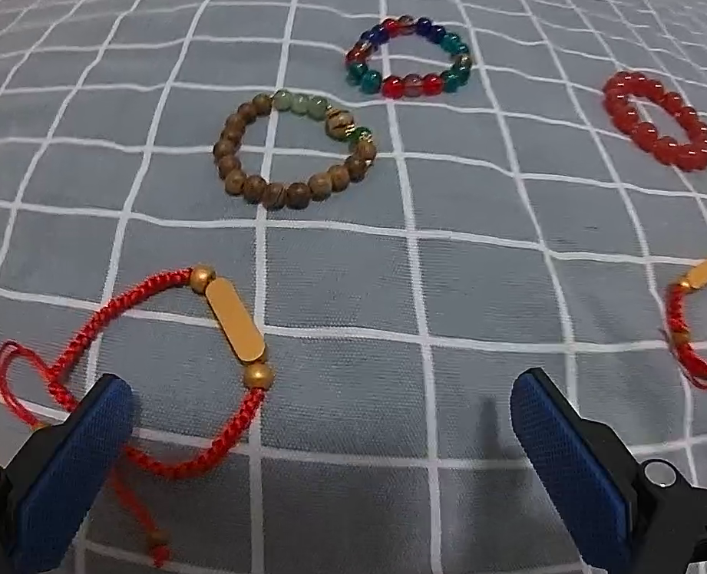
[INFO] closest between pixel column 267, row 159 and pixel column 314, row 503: Pixel column 314, row 503
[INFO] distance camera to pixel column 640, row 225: 17 centimeters
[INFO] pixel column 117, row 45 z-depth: 20 centimeters
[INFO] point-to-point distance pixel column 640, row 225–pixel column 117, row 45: 26 centimeters
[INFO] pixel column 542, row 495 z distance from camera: 12 centimeters
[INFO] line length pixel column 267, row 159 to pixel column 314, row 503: 12 centimeters
